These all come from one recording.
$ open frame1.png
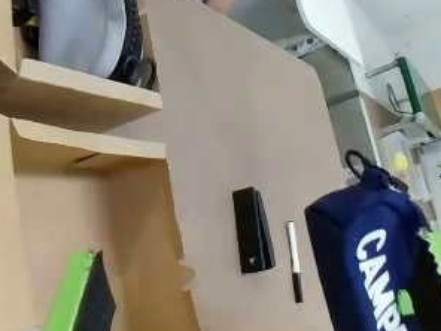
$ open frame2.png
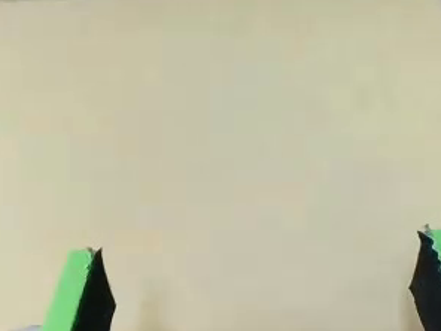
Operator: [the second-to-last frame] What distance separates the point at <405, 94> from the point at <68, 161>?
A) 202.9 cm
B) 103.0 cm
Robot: A)
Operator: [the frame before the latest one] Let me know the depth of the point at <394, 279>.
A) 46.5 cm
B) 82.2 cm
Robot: A)
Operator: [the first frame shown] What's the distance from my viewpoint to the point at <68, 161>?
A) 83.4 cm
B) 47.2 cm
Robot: B)
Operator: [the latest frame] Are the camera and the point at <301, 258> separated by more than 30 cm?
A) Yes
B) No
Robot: B)
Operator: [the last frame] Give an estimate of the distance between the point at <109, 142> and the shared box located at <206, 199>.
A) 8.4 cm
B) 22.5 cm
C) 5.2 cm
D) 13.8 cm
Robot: C)
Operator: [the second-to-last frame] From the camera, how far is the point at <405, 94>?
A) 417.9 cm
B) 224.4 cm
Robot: B)
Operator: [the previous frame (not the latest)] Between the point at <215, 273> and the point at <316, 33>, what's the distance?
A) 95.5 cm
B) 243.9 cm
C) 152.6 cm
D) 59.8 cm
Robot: A)
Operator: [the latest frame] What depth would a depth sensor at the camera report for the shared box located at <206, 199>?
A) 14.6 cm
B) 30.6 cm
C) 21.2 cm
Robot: C)
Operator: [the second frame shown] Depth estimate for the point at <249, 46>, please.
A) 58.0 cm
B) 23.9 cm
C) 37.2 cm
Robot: B)
